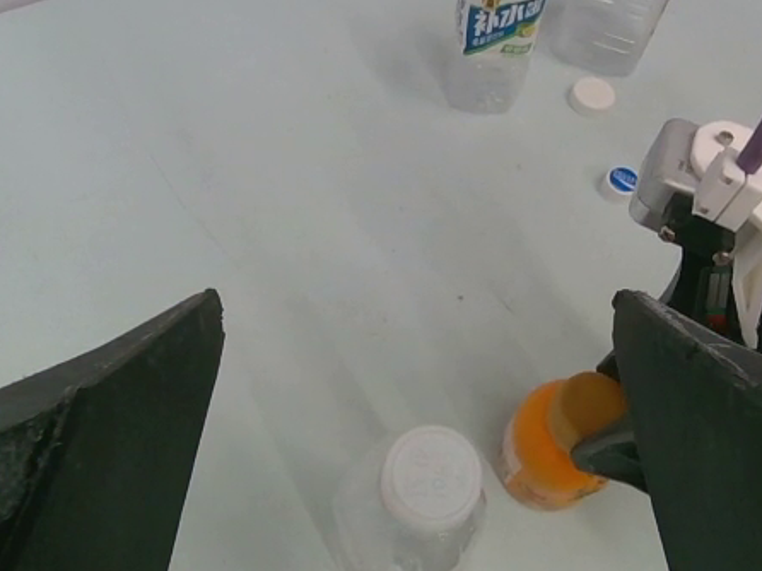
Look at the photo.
If the orange bottle @ (564, 411) is the target, which direction of camera turn would correct the aim, left or right?
(1) right
(2) left
1
If I tell a helper to swap the orange bottle @ (564, 411) with the white cap @ (431, 474), in which direction would they carry the orange bottle @ (564, 411) across the image, right or left?
(1) right
(2) left
2
